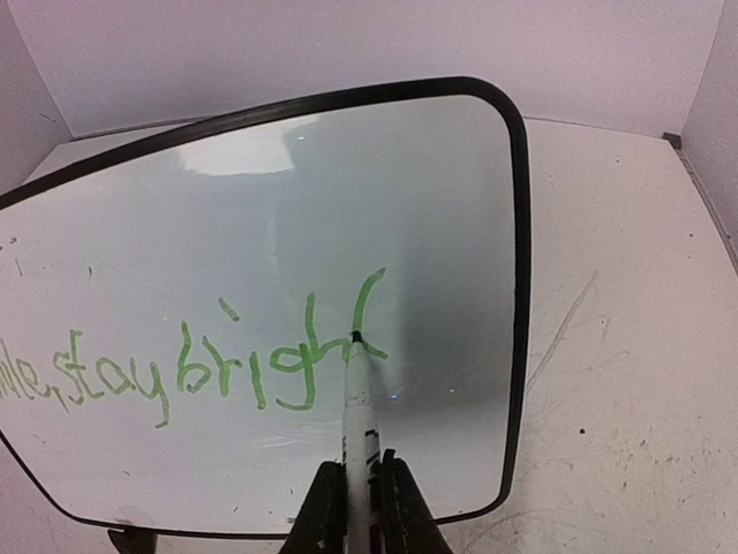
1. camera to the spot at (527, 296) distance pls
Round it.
about 0.13 meters
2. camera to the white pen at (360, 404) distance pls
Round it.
about 0.11 meters
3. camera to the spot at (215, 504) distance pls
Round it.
about 0.18 meters
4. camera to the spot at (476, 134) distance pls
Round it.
about 0.11 meters
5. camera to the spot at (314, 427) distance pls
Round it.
about 0.15 meters
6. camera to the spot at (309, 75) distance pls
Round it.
about 0.52 meters
